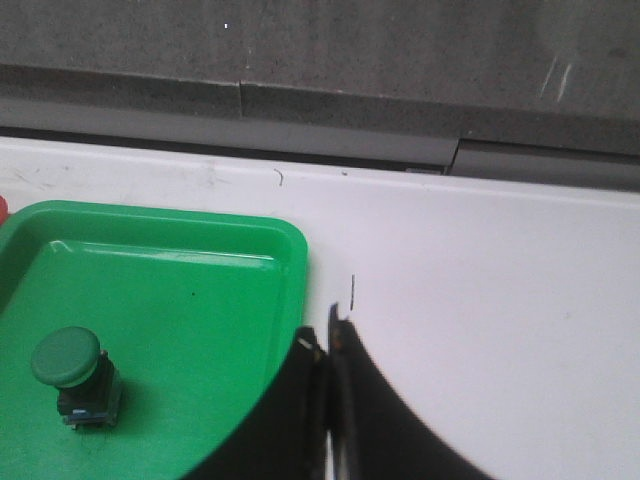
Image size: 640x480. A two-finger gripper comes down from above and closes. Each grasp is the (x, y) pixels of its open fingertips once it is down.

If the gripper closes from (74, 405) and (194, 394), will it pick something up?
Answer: No

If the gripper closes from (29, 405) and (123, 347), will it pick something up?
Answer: Yes

